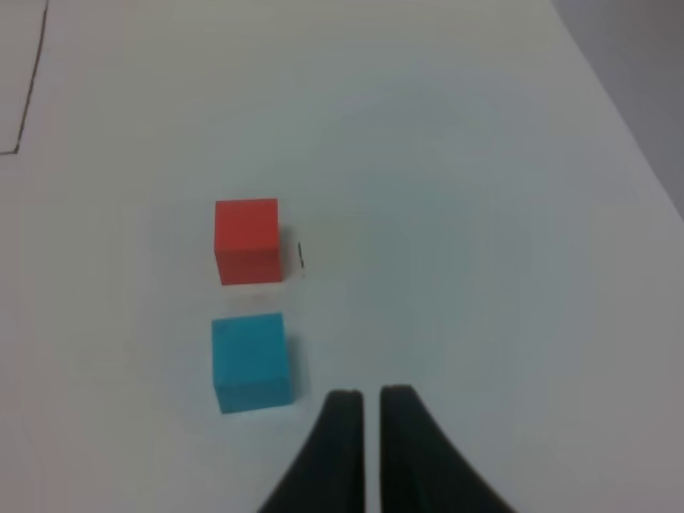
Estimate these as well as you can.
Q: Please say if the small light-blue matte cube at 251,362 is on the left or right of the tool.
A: Left.
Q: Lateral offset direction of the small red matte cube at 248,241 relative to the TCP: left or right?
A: Left.
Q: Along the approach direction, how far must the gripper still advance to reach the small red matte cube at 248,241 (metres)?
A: 0.267 m.
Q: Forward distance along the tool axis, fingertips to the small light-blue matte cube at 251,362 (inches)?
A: 7.9 in.
